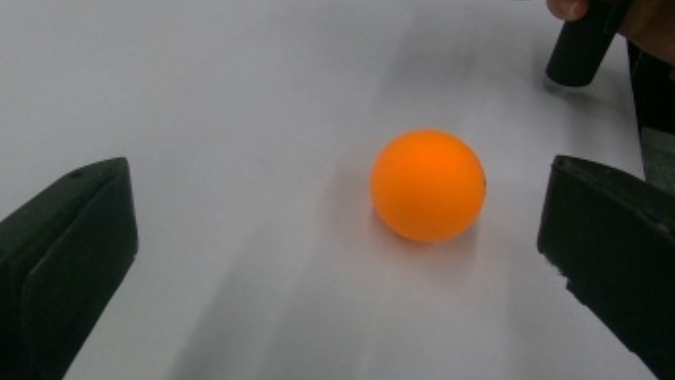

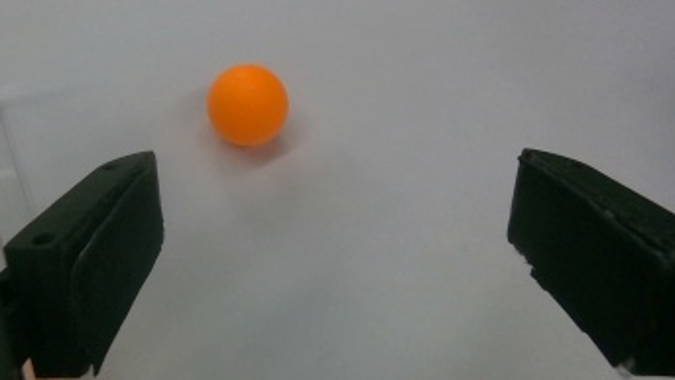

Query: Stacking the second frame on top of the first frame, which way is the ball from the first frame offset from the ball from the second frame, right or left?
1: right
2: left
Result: 1
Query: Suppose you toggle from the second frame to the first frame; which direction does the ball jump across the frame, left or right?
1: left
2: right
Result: 2
